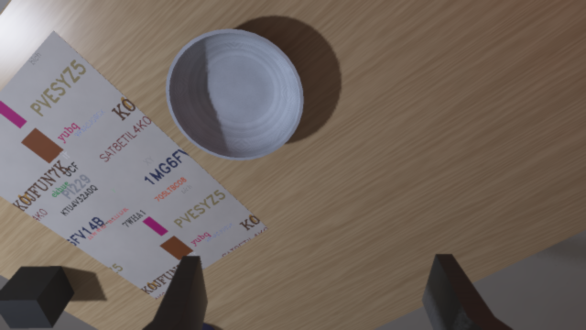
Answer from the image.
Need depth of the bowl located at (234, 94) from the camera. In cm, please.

Approx. 34.2 cm.

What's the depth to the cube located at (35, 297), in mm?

Approx. 421 mm.

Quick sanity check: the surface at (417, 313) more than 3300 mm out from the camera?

No.

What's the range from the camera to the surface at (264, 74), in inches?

Approx. 13.1 in.

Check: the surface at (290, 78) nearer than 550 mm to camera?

Yes.

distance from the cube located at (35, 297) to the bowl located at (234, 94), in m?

Approx. 0.350 m.

